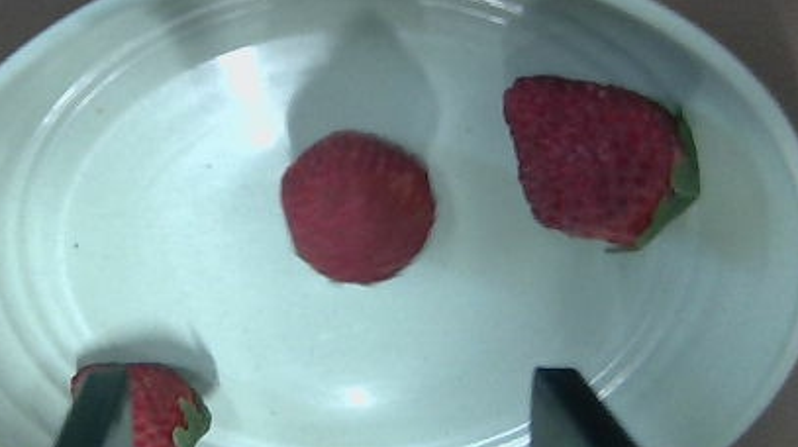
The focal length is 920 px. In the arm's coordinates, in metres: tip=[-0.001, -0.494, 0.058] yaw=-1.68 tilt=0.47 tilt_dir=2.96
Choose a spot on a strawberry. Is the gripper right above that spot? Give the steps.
Strawberry: pixel (606, 155)
Going straight down, the gripper lands at: (330, 226)
Offset right in the image ≈ 0.049 m
Offset up in the image ≈ 0.028 m
Image right, in the arm's axes = (cos(yaw), sin(yaw)) = (cos(-1.68), sin(-1.68)) = (-0.109, -0.994)
Image up, in the arm's axes = (-sin(yaw), cos(yaw)) = (0.994, -0.109)
Move = offset right * image right + offset up * image up = 0.049 * (-0.109, -0.994) + 0.028 * (0.994, -0.109) = (0.022, -0.052) m
New position = tip + move = (-0.001, -0.494) + (0.022, -0.052) = (0.021, -0.546) m
Length of the move = sqrt(0.022^2 + (-0.052)^2) = 0.056 m
Lined up (within 0.02 m)? 0.056 >= 0.02, so no
